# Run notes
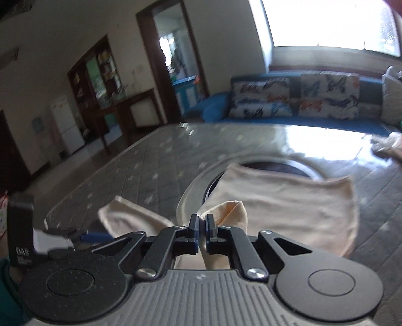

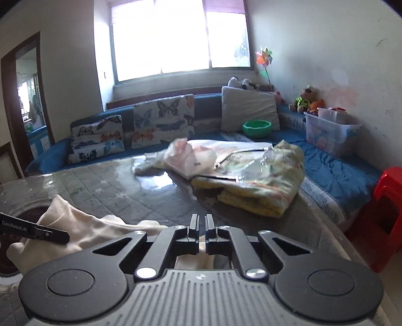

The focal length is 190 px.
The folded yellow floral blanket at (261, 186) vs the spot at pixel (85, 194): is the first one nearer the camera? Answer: Yep
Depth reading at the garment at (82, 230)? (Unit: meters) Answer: 0.2 meters
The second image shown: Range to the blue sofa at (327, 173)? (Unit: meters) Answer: 0.9 meters
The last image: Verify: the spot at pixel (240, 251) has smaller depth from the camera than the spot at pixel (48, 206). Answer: Yep
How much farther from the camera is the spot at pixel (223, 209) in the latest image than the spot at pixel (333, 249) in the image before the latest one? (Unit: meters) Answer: 0.1 meters
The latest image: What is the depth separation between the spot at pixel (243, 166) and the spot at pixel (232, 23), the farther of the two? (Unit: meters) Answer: 1.8 meters
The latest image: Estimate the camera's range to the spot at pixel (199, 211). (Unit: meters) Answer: 0.3 meters
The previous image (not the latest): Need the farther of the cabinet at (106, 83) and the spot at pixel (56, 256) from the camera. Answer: The cabinet at (106, 83)
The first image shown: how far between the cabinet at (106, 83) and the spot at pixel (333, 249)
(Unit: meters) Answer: 4.1 meters
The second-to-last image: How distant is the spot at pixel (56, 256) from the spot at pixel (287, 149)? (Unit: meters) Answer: 0.5 meters
